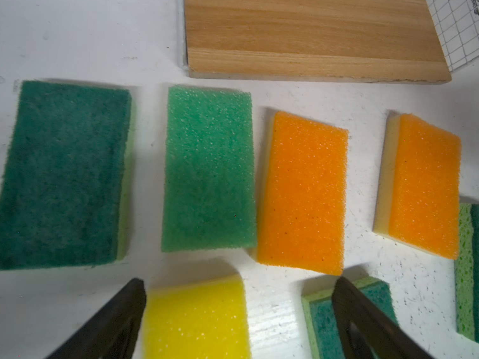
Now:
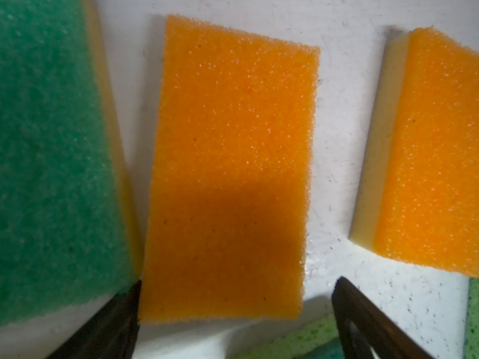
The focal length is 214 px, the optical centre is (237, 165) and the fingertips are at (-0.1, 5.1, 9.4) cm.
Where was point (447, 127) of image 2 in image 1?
[425, 166]
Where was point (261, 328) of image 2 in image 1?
[321, 280]
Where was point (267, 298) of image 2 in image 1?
[324, 260]
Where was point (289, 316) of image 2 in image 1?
[336, 273]
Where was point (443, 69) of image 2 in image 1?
[419, 135]
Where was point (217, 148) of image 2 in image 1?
[298, 175]
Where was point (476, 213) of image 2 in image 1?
[448, 218]
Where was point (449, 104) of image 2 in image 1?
[425, 154]
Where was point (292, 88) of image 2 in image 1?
[335, 148]
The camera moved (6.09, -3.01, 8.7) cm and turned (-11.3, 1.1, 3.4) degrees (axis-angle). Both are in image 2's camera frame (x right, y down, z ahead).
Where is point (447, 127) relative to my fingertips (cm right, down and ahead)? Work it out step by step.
Same point in image 1: (425, 166)
Lens distortion: small
Without the rotation = (425, 166) rotated by (11.3, -1.1, -3.4) degrees = (421, 112)
Shift in x = 421 - 447 = -26 px
Pixels from centre = 421 - 237 = 184 px
Depth = (focal length * move right - pixels from centre * move ahead) / shift = (214 * 6.09 - 184 * 8.7) / (-26) = (1303.26 - 1600.8) / (-26) = -297.54 / (-26) = 11.4 cm
Right of the camera ≈ 11.3 cm
Down from the camera ≈ -1.9 cm
From the fingertips = (right, down, depth) - fingertips = (11.3, -1.9, 11.4) - (-0.1, 5.1, 9.4) = (11.4, -7.0, 2.0) cm
Would the fingertips close on that exact spot? no
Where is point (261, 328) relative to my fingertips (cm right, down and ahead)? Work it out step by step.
Same point in image 1: (321, 280)
Lens distortion: small
Without the rotation = (321, 280) rotated by (11.3, -1.1, -3.4) degrees = (315, 225)
Shift in y = 225 - 328 = -103 px
Pixels from centre = 225 - 165 = 60 px
Depth = (focal length * move down - pixels from centre * move ahead) / shift = (214 * (-3.01) - 60 * 8.7) / (-103) = (-644.14 - 522) / (-103) = -1166.14 / (-103) = 11.3 cm
Right of the camera ≈ 1.3 cm
Down from the camera ≈ 8.1 cm
From the fingertips = (right, down, depth) - fingertips = (1.3, 8.1, 11.3) - (-0.1, 5.1, 9.4) = (1.4, 3.0, 1.9) cm
Would the fingertips close on that exact spot? no
